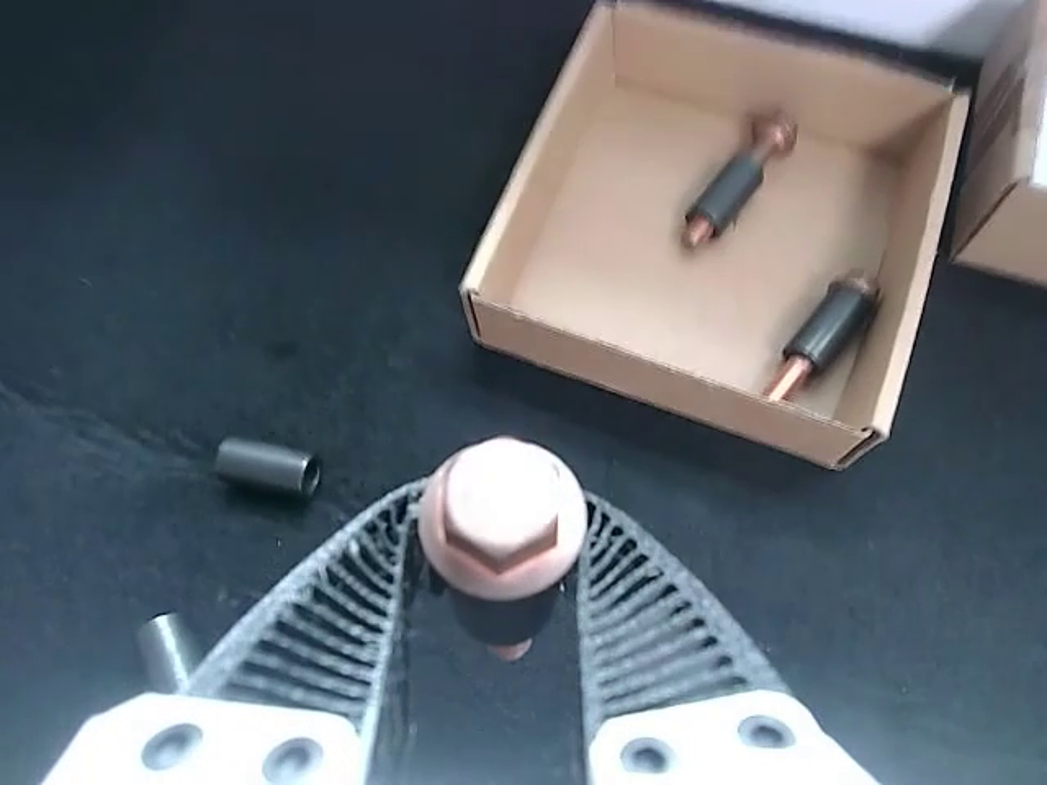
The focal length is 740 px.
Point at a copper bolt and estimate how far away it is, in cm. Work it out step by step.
Location: (498, 524)
Edges: (444, 578), (561, 462)
Size in pixels = sqrt((561 - 444)^2 + (578 - 462)^2) = 165 px
Actual size: about 2.5 cm
Distance = focal length * actual size / size in pixels = 740 * 2.5 / 165 = 11.2 cm
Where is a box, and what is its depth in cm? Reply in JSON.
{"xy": [656, 368], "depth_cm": 25.6}
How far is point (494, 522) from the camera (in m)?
0.107
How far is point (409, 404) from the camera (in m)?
0.293
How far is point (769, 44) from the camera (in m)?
0.305
